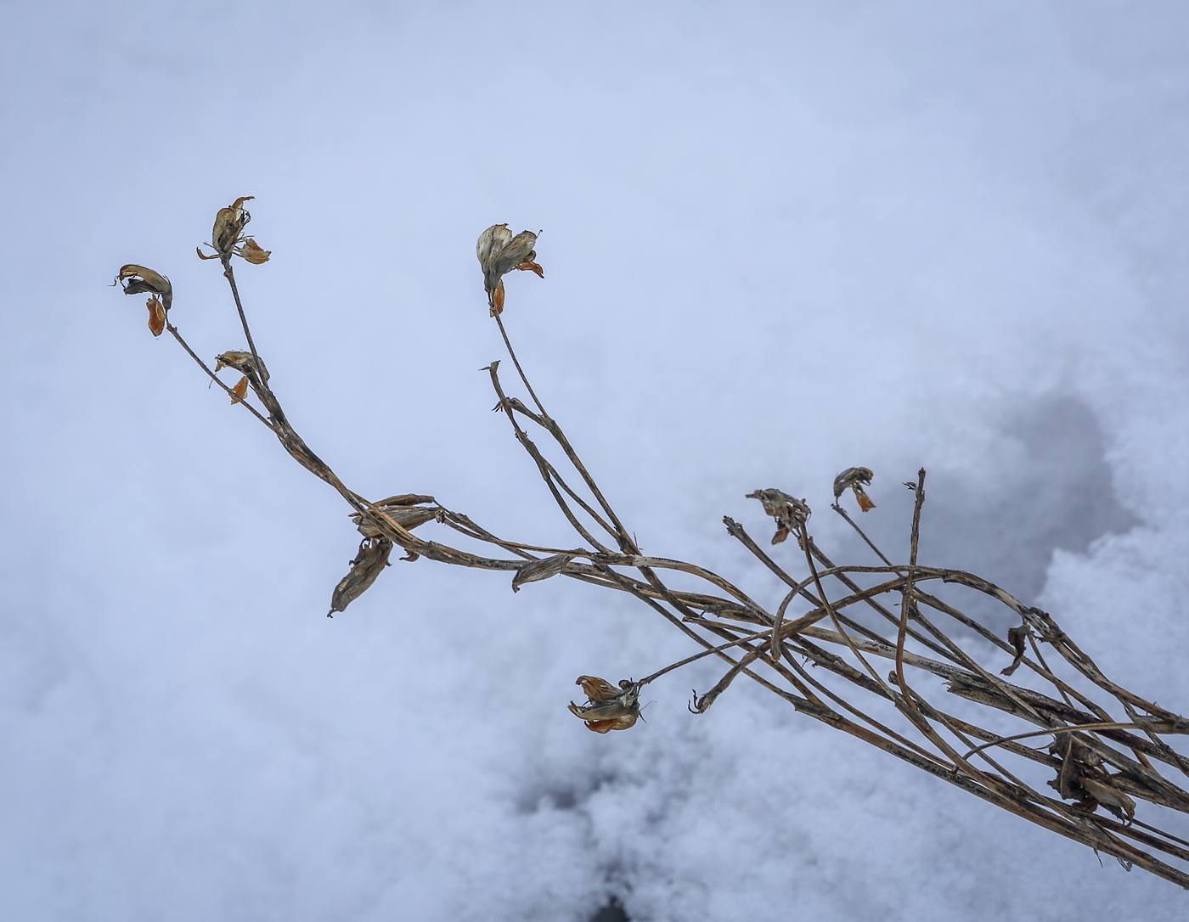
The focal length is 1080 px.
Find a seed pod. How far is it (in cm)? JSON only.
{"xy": [504, 261], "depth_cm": 18.6}
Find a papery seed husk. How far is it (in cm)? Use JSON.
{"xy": [396, 516], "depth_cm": 17.6}
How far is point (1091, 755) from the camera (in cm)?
16.6
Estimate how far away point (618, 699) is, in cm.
17.7
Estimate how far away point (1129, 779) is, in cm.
16.6
